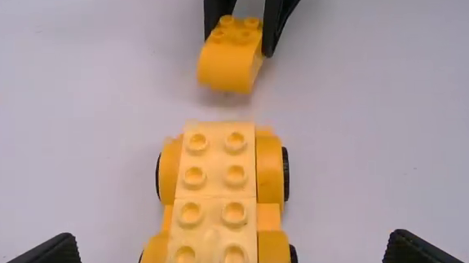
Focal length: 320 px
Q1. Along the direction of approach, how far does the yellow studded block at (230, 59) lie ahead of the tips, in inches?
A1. Around 4.2 inches

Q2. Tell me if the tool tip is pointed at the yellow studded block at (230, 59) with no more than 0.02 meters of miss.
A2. No

